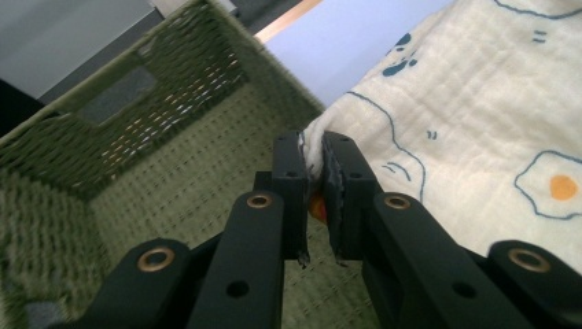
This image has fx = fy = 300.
Relative to the camera, is pixel [133, 287] farther off than pixel [59, 225]? Answer in JSON.
Answer: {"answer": false}
how far behind pixel [339, 121], depth-wise, is pixel [147, 180], in centimeters? Answer in JSON.
Answer: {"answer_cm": 21.9}
quick q: pixel [63, 262] under 10 centimetres from the cam? Answer in JSON.
Answer: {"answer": false}
Pixel [298, 17] nearer to the lens than pixel [126, 91]? Answer in JSON.
Answer: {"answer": true}
From pixel [133, 287], how far is pixel [59, 225], in centimeters? Answer in JSON.
Answer: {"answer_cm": 31.9}
